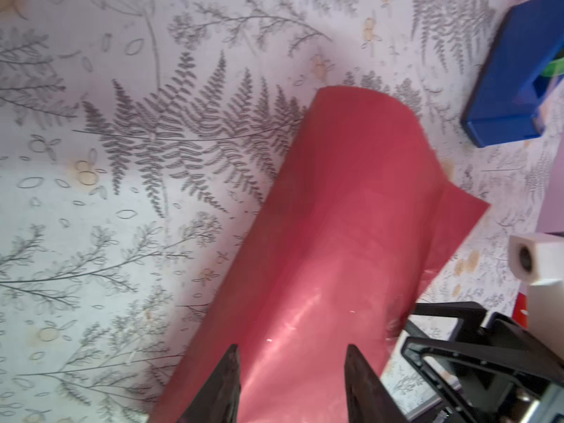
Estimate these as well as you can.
**Vertical offset of the red paper at (363, 222) w.r.t. gripper axis, tool frame. Use millimetres. Number only. Use signs: + is down.**
-23

**How far is it, along the gripper's heading, from the fingertips to the red paper at (363, 222) in millimetres? Number only.**
65

**Check whether the red paper at (363, 222) lies right of the TCP.**
yes

**Is the bright blue tape dispenser at (542, 43) rightward of where the gripper currently is?**
yes

**In the direction the gripper is pointing, how far off is the bright blue tape dispenser at (542, 43) in millimetres? Number only.**
248

